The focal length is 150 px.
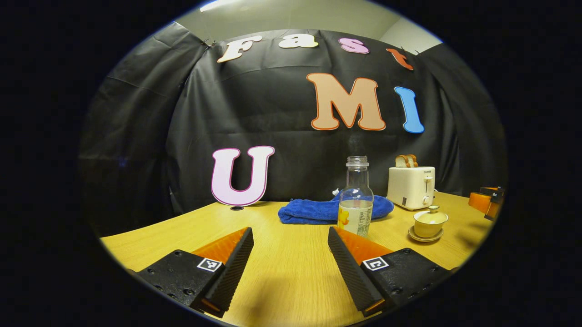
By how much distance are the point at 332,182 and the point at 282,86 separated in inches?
20.58

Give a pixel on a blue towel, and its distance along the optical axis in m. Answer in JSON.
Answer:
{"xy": [327, 210], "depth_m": 0.383}

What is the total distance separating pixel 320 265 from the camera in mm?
177

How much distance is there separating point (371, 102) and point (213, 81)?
83.0 cm

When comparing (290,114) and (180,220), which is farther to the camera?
(290,114)

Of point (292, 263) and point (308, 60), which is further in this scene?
point (308, 60)

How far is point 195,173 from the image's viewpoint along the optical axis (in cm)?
58.9

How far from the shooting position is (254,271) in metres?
0.159

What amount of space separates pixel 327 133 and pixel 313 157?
0.127 m

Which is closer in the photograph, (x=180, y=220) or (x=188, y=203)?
(x=180, y=220)

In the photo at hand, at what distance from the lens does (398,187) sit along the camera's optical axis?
0.419 metres

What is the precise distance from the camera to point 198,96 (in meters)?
0.594

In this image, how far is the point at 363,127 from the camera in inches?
21.32

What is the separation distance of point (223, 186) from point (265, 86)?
0.539 m

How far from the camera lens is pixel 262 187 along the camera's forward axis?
1.764 ft

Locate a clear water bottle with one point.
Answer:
[357, 204]

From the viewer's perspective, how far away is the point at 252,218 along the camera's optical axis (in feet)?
1.323

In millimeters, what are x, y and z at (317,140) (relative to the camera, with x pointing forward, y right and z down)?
(564, 107, -113)

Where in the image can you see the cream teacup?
[430, 221]

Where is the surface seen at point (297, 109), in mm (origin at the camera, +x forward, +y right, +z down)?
(566, 28, -267)
